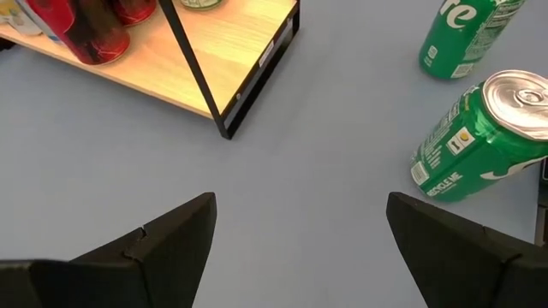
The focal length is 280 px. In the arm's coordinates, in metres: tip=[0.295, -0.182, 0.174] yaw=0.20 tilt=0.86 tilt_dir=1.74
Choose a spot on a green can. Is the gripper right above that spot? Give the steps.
Green can: pixel (485, 141)
Going straight down, the gripper lands at: (280, 266)
Offset right in the image ~ 0.132 m
Offset up in the image ~ 0.061 m
Image right, in the arm's axes = (cos(yaw), sin(yaw)) = (cos(0.20), sin(0.20)) = (0.980, 0.199)
Image up, in the arm's axes = (-sin(yaw), cos(yaw)) = (-0.199, 0.980)
Move = offset right * image right + offset up * image up = 0.132 * (0.980, 0.199) + 0.061 * (-0.199, 0.980) = (0.117, 0.086) m
New position = tip + move = (0.295, -0.182) + (0.117, 0.086) = (0.412, -0.096) m
Distance to move = sqrt(0.117**2 + 0.086**2) = 0.145 m
Lined up (within 0.02 m)? 0.145 >= 0.02, so no
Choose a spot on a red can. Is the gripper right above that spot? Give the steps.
Red can: pixel (82, 21)
Going straight down, the gripper lands at: (280, 266)
Offset right in the image ~ -0.201 m
Offset up in the image ~ 0.215 m
Image right, in the arm's axes = (cos(yaw), sin(yaw)) = (cos(0.20), sin(0.20)) = (0.980, 0.199)
Image up, in the arm's axes = (-sin(yaw), cos(yaw)) = (-0.199, 0.980)
Move = offset right * image right + offset up * image up = -0.201 * (0.980, 0.199) + 0.215 * (-0.199, 0.980) = (-0.240, 0.171) m
New position = tip + move = (0.295, -0.182) + (-0.240, 0.171) = (0.055, -0.011) m
Distance to move = sqrt((-0.240)**2 + 0.171**2) = 0.295 m
Lined up (within 0.02 m)? 0.295 >= 0.02, so no
